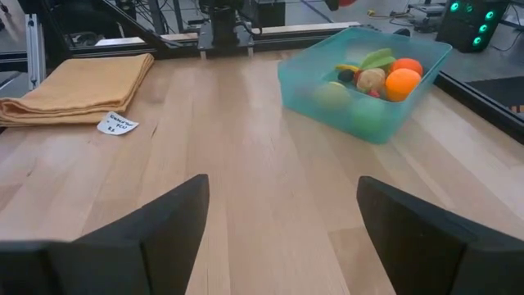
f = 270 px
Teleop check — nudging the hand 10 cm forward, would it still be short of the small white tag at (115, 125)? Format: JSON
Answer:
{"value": true}
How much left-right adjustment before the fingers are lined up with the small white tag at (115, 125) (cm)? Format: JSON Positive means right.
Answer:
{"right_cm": -22.8}
